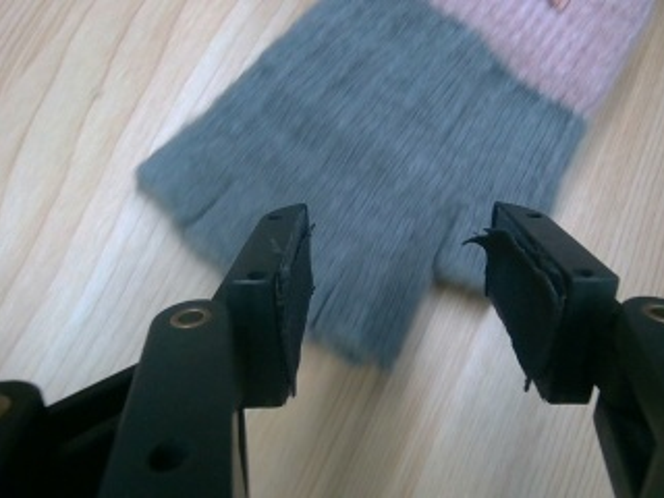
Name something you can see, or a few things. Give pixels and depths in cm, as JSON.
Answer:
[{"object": "glove", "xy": [378, 125], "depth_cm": 15.1}]

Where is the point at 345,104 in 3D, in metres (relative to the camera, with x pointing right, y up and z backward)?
(0.005, 0.049, -0.153)

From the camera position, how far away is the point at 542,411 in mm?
135

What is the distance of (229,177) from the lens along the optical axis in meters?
0.146

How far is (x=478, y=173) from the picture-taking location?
147mm

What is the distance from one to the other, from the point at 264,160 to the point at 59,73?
80mm

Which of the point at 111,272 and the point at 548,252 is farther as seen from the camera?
the point at 111,272

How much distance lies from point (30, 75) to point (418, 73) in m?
0.134

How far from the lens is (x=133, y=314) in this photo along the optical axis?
142 millimetres

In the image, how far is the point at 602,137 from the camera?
158 mm

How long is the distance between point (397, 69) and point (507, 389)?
0.114 meters

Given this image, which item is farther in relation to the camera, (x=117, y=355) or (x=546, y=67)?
(x=546, y=67)

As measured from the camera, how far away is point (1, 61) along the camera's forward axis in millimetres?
163

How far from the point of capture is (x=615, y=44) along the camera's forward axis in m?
0.166

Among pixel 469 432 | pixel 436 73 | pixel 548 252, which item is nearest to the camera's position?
pixel 548 252

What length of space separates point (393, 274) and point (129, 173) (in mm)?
93

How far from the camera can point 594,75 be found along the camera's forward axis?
0.163 m

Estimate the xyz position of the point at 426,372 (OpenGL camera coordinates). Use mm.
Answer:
(30, -38, -138)
